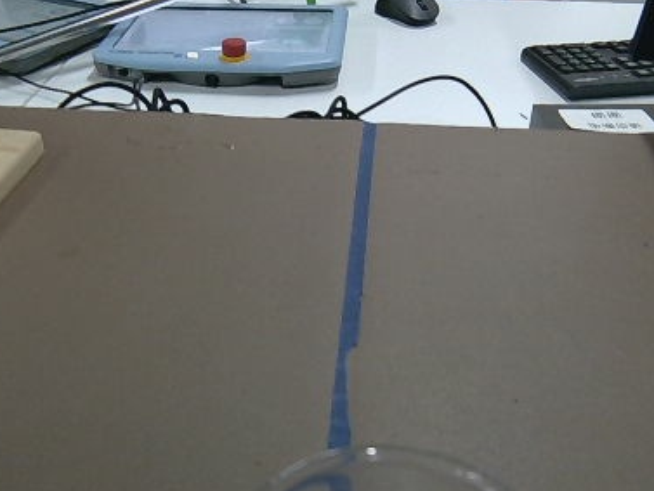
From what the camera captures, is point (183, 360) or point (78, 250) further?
point (78, 250)

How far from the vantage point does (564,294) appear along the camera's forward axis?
44.8 centimetres

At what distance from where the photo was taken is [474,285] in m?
0.454

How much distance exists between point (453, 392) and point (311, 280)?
0.365ft

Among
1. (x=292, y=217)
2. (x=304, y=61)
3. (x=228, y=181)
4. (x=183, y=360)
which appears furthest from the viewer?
(x=304, y=61)

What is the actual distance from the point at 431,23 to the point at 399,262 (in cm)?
75.5

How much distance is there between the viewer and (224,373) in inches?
15.30

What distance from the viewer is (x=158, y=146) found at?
58.5 centimetres

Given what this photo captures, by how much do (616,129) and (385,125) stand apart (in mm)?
223

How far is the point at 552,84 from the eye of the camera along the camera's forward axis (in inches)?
37.64

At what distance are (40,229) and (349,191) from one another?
0.199 meters

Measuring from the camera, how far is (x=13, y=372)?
1.267 feet

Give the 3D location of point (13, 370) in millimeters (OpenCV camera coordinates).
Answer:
(-153, 61, 387)

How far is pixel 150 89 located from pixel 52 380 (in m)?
0.604

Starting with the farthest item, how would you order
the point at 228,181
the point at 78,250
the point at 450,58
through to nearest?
the point at 450,58, the point at 228,181, the point at 78,250

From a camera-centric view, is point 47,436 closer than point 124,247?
Yes

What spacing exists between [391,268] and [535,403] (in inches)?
4.83

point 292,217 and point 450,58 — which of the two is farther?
point 450,58

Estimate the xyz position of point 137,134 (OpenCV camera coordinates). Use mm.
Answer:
(-142, -84, 600)

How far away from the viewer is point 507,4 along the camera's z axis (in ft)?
4.036

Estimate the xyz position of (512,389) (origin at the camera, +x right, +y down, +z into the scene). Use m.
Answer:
(0.088, 0.069, 0.385)

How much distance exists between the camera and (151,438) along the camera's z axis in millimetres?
354

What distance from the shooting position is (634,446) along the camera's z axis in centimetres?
35.7
